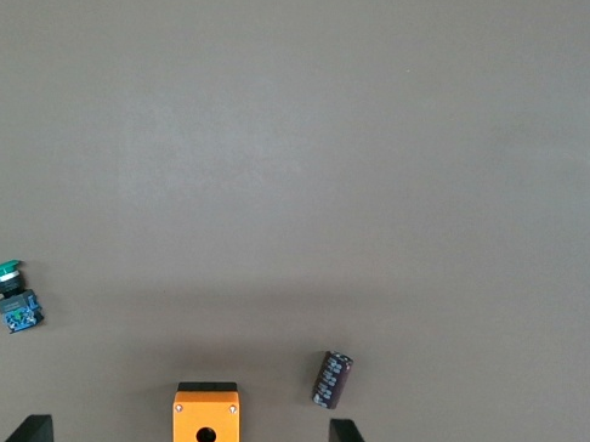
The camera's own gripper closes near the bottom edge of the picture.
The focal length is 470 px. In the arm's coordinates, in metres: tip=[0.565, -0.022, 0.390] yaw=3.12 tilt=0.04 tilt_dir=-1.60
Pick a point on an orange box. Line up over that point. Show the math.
Orange box: at (205, 409)
Spot straight below the gripper: (214, 285)
Offset right in the image ≈ -0.010 m
Offset up in the image ≈ -0.129 m
Image right, in the arm's axes = (cos(yaw), sin(yaw)) = (cos(3.12), sin(3.12)) = (-1.000, 0.022)
Image up, in the arm's axes = (-sin(yaw), cos(yaw)) = (-0.022, -1.000)
Move = offset right × image right + offset up × image up = -0.010 × (-1.000, 0.022) + (-0.129) × (-0.022, -1.000) = (0.013, 0.129) m
Target = tip + move = (0.565, -0.022) + (0.013, 0.129) = (0.578, 0.107) m
Length of the move = √(0.013² + 0.129²) = 0.130 m
Lined up already (within 0.02 m)? 0.130 ≥ 0.02, so no
